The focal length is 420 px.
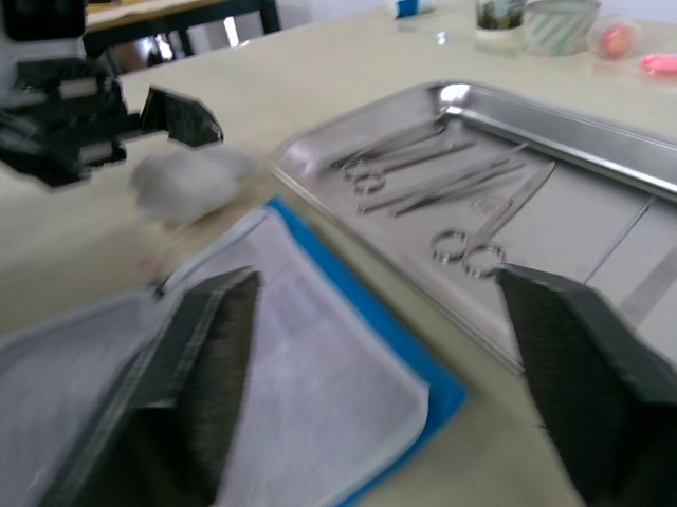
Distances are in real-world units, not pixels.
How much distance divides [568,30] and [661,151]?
28.4cm

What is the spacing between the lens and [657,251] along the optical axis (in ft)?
0.70

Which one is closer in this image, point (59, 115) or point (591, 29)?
point (59, 115)

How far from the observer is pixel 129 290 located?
25.1 cm

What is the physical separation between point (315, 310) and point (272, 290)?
2.9 cm

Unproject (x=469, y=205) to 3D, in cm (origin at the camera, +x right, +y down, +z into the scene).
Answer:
(8.6, -2.9, 27.1)

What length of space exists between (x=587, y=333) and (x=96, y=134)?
262 mm

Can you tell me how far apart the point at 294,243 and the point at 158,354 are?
18.5 centimetres

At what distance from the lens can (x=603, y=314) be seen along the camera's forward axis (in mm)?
69

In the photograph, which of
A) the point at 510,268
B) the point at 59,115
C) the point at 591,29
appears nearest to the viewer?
the point at 510,268

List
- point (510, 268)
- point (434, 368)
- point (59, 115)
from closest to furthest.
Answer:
point (510, 268), point (434, 368), point (59, 115)

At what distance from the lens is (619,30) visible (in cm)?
43.0

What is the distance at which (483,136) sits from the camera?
1.133ft

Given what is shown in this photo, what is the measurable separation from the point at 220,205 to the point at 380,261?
122mm

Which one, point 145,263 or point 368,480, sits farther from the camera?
point 145,263

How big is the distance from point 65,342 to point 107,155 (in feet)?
0.37

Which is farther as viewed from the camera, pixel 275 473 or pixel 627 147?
pixel 627 147

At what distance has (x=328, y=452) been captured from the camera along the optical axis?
15.2 centimetres

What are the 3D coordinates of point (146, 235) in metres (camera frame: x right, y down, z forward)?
(-0.140, -0.010, 0.301)

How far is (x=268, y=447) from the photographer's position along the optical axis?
157mm

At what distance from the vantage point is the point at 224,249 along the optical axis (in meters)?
0.26

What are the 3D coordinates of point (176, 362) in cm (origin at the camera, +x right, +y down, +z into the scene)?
(-2.4, 1.7, 6.0)

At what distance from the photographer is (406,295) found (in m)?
0.21
